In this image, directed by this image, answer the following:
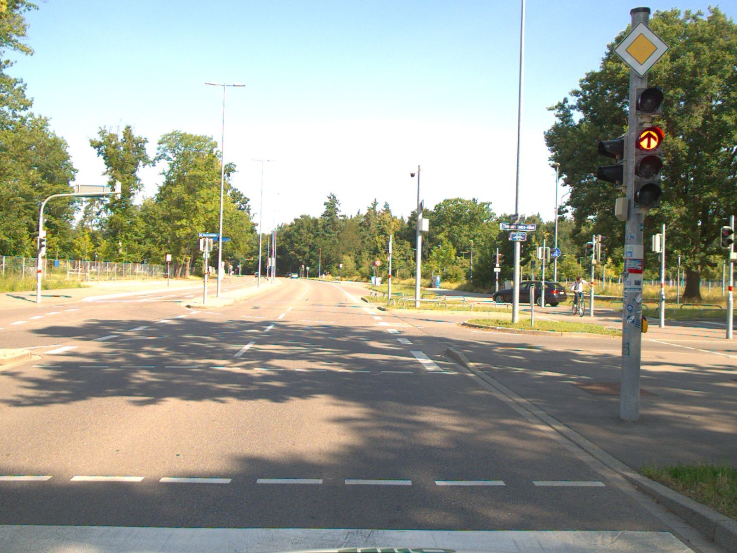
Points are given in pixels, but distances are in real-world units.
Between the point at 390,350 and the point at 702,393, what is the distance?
6.67 metres

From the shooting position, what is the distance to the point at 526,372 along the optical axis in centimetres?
1185

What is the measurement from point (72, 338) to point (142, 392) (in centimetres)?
847

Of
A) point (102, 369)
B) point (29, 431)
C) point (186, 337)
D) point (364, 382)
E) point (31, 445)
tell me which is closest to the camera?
point (31, 445)

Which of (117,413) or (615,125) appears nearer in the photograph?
(117,413)

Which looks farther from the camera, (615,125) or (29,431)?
(615,125)

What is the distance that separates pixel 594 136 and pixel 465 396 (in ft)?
149

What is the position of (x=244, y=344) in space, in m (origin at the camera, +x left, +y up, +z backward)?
(2.66, -1.39, -15.96)

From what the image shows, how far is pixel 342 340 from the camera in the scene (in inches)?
689

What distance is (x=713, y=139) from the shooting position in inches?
1894

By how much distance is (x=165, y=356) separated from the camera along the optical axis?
44.2ft

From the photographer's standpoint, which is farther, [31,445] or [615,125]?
[615,125]

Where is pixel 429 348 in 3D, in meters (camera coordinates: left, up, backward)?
(-1.28, -1.46, -15.78)

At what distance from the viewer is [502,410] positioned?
8.50 metres

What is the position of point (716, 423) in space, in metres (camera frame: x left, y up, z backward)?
(-3.67, -1.47, -7.90)

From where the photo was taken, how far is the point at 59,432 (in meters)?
7.02

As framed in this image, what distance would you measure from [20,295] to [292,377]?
120 feet

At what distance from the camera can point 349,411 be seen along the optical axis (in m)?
8.32

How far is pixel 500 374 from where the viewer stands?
37.7 ft

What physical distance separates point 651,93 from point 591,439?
3407 mm

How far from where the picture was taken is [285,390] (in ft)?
32.1

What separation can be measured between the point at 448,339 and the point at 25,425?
39.2 ft

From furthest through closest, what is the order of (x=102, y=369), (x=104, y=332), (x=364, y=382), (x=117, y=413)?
(x=104, y=332)
(x=102, y=369)
(x=364, y=382)
(x=117, y=413)
